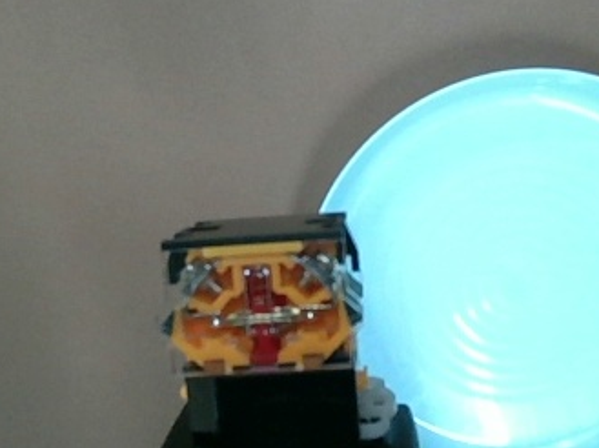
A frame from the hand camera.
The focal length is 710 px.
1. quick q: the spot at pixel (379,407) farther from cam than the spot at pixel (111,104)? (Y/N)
N
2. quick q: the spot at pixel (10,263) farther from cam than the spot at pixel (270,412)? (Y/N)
Y
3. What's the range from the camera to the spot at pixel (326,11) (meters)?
0.283 m
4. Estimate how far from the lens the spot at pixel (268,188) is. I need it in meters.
0.301 m
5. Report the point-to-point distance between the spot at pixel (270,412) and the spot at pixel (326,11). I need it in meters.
0.197 m
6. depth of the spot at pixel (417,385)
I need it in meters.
0.312 m
